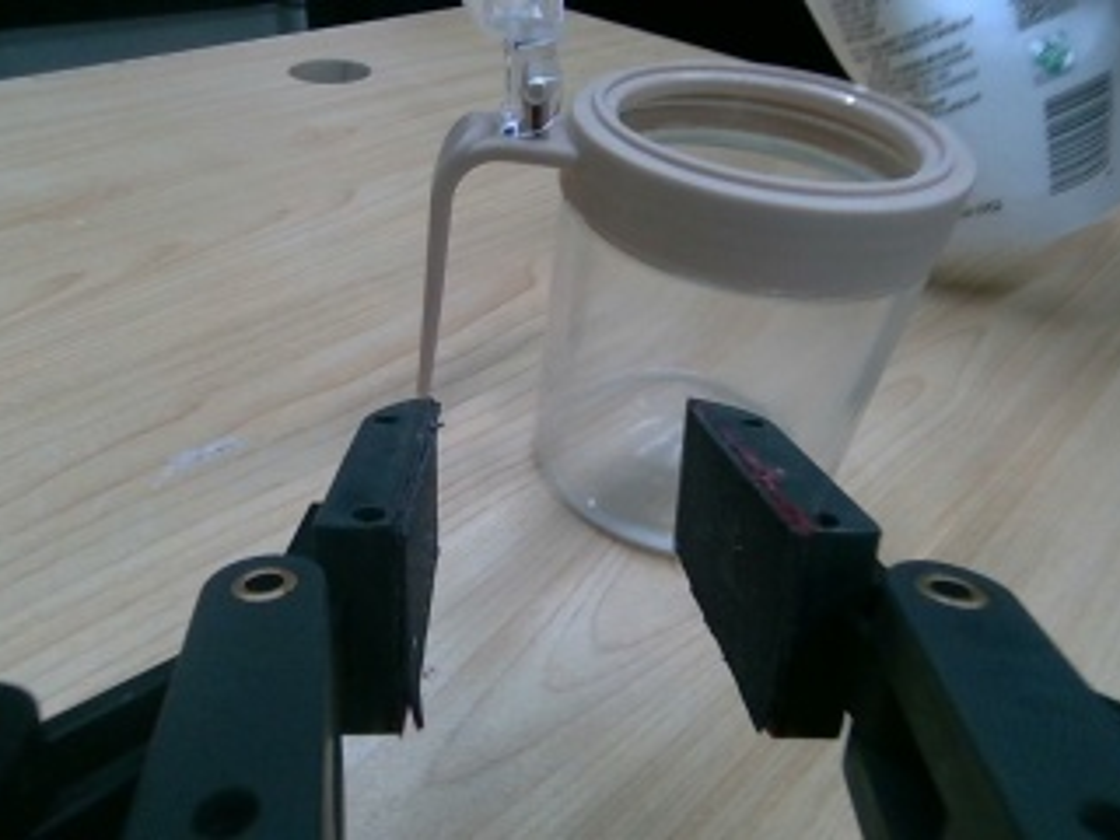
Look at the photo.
Measured side to side, is the barcode near x=1076, y=113 larger than 5 cm? True or false?
=> False.
What would the barcode near x=1076, y=113 measure tip to tip? A rough figure will do.
=> 3 cm or so.
Could you estimate how far the barcode near x=1076, y=113 is from the camera? A rough figure will do.
=> About 25 cm from the camera.
